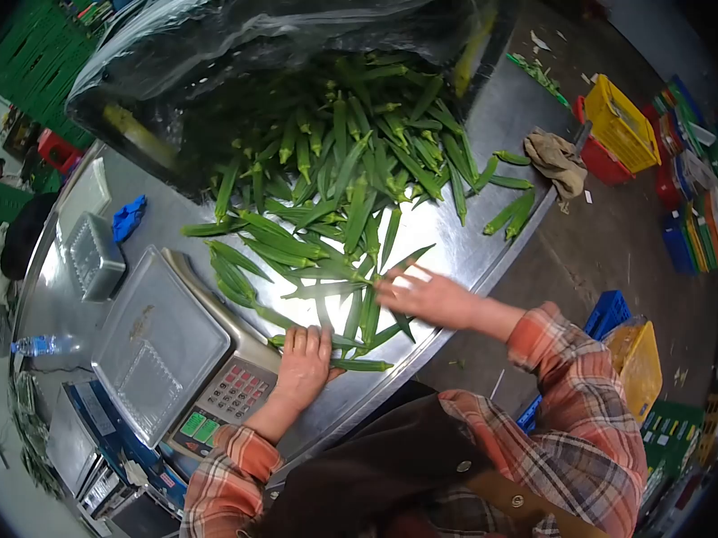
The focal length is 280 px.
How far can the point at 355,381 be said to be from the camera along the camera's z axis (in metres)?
0.46

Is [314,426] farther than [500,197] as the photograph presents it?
No

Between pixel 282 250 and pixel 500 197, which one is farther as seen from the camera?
pixel 500 197

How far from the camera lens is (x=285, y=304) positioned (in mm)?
476

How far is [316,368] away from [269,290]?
177 millimetres

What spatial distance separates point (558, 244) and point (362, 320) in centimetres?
137.5

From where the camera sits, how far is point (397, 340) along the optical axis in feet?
1.58

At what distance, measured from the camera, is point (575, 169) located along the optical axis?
1.446ft

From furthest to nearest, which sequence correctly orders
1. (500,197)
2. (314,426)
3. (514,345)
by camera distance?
1. (500,197)
2. (314,426)
3. (514,345)

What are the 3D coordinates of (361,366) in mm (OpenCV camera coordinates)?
(5, 167, 454)

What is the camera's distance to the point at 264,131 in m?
0.44

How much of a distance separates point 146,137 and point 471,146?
1.988ft

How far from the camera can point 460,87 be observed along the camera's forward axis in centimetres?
43.8

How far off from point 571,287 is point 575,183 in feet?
3.81

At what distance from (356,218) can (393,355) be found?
0.24 meters

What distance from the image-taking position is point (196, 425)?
39.5 centimetres

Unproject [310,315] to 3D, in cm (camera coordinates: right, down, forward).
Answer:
(-8.6, 8.1, 47.7)

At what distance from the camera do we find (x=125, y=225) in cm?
47.1

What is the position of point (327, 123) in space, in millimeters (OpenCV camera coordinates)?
(-56, -267, 453)

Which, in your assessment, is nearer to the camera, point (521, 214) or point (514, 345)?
point (514, 345)

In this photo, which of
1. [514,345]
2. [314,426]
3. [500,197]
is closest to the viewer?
[514,345]

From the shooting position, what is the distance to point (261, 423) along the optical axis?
0.32 meters

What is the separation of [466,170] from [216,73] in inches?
23.16
